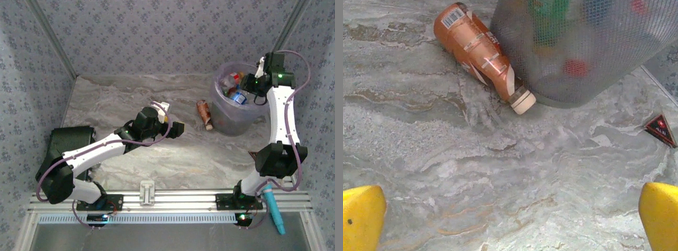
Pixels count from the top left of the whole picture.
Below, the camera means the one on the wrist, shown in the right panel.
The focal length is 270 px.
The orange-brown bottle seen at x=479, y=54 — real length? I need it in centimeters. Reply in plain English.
Judging from the image, the orange-brown bottle seen at x=479, y=54 is about 16.4 centimeters long.
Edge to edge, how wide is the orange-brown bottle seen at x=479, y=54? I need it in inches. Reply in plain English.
In reality, the orange-brown bottle seen at x=479, y=54 is 1.9 inches wide.
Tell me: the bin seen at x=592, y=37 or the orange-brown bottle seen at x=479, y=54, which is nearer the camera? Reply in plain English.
In this photo, of the bin seen at x=592, y=37 and the orange-brown bottle seen at x=479, y=54, the one closer to the camera is the bin.
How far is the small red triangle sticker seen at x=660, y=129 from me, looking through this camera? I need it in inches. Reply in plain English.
The small red triangle sticker seen at x=660, y=129 appears at a camera distance of 17.8 inches.
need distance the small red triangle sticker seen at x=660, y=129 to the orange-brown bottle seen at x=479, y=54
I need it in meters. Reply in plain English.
The segment joining the small red triangle sticker seen at x=660, y=129 and the orange-brown bottle seen at x=479, y=54 has a length of 0.336 meters.
